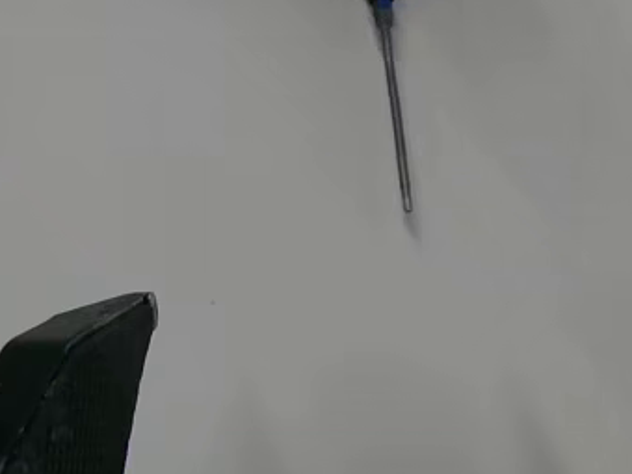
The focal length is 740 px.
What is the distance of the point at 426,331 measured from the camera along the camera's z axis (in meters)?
0.224

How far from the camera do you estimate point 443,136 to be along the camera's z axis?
25.7 centimetres

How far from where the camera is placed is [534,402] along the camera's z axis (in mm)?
217

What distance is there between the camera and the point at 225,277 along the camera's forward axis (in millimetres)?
221

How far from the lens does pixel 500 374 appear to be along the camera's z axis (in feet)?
0.723

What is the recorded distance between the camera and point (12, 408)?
0.219ft
